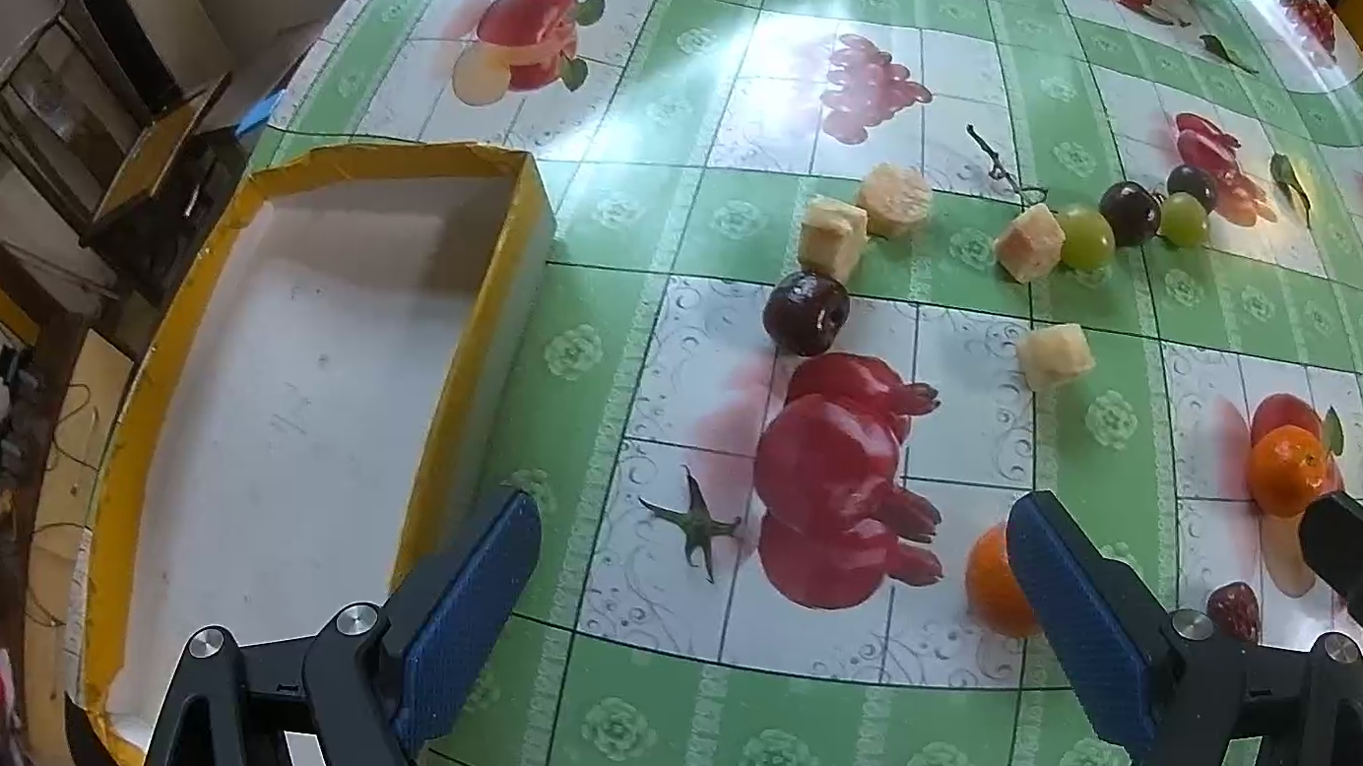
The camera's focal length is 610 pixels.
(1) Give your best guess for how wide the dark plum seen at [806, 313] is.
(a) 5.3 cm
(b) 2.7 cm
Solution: (b)
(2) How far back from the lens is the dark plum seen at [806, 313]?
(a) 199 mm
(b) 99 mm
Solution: (a)
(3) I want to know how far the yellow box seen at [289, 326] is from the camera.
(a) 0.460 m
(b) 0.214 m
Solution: (b)
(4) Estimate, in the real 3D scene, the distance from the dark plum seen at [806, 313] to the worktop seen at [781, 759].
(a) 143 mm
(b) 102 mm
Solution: (a)
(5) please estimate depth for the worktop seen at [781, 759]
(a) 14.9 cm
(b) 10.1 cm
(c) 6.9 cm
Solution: (a)
